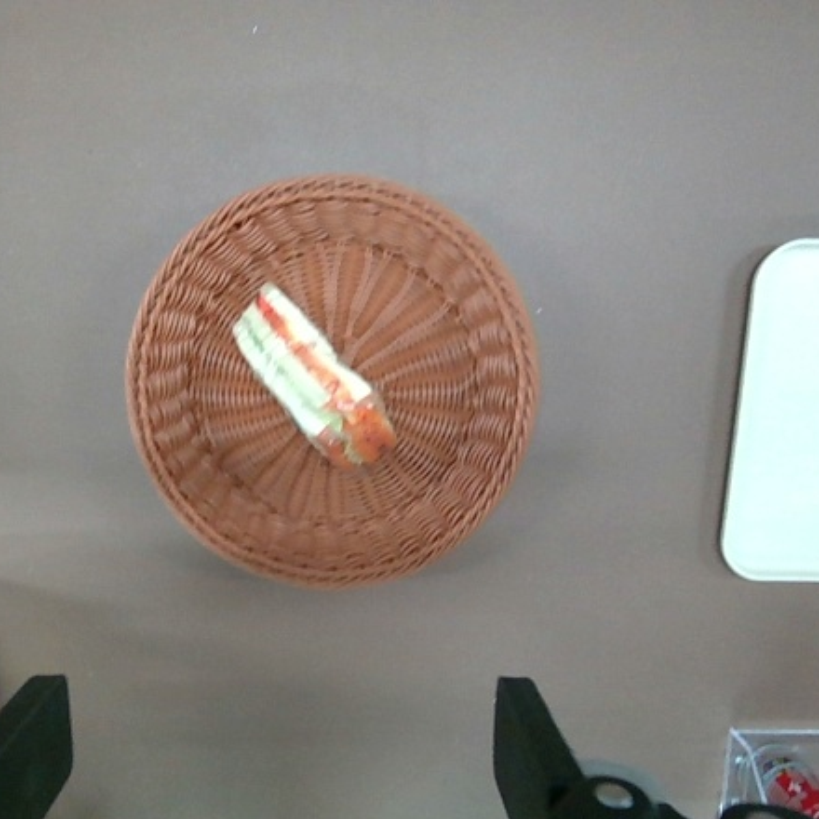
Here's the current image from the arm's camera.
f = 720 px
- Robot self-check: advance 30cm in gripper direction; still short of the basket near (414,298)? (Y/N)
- Y
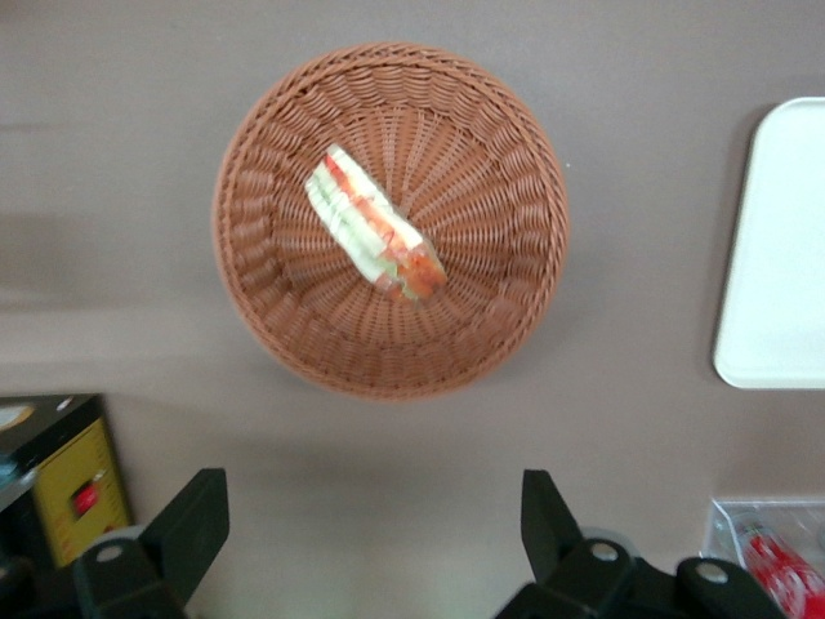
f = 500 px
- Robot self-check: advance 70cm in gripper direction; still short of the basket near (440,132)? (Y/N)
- N
